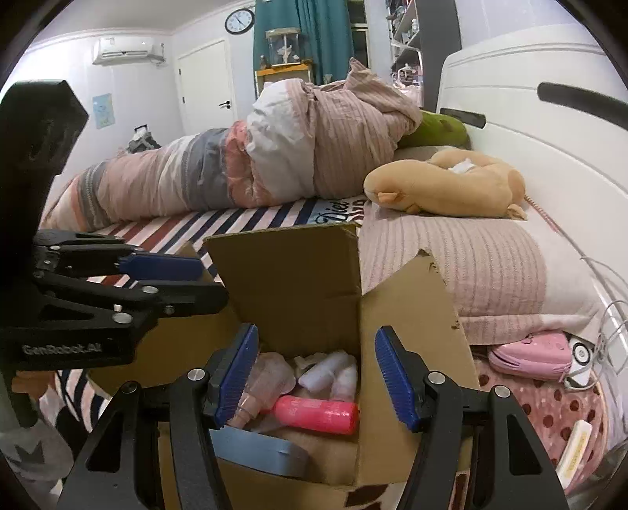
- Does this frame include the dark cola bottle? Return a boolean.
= False
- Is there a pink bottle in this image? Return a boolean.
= True
